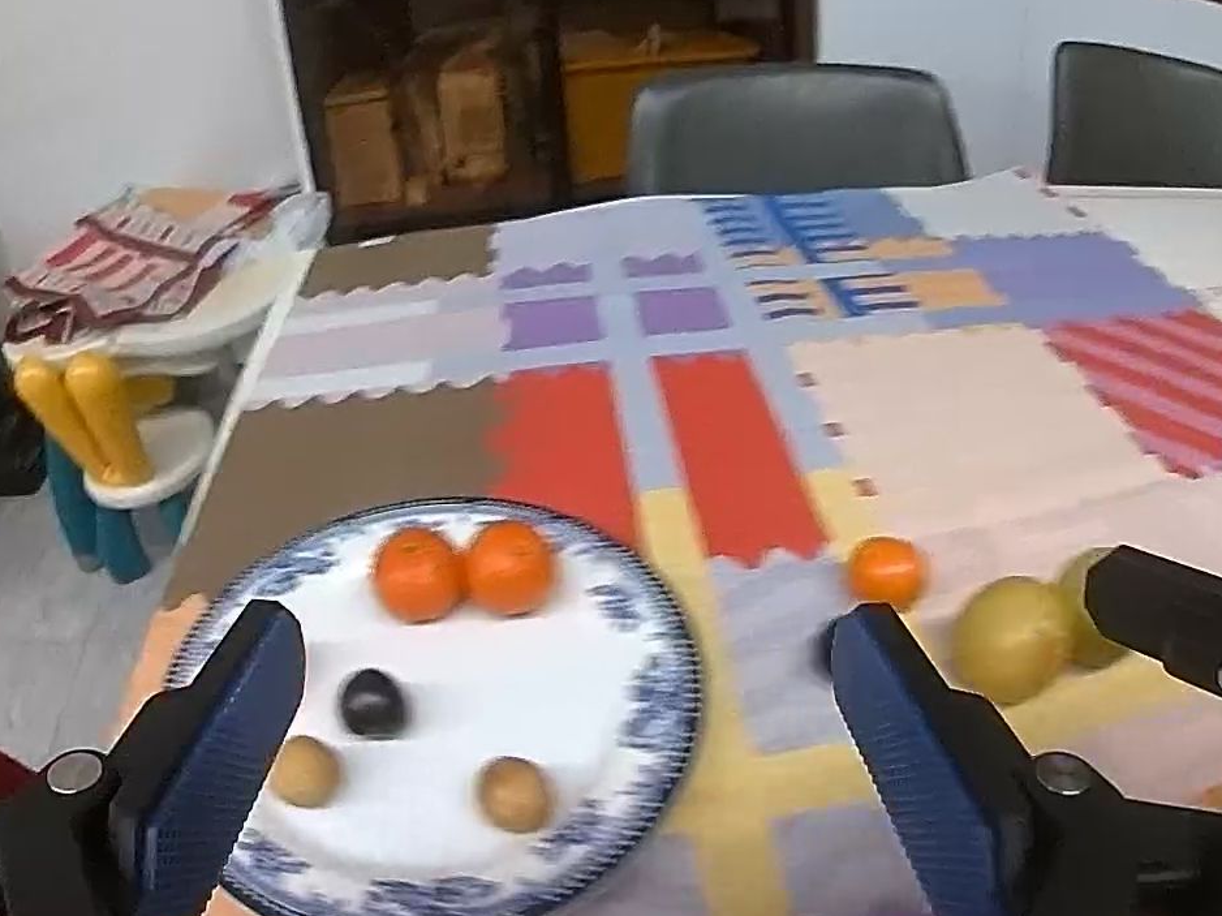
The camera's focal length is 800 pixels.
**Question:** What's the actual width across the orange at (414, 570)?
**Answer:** 3.8 cm.

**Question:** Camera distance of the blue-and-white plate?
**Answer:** 30.0 cm.

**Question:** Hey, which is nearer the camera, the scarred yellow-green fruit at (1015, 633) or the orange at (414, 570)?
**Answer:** The scarred yellow-green fruit.

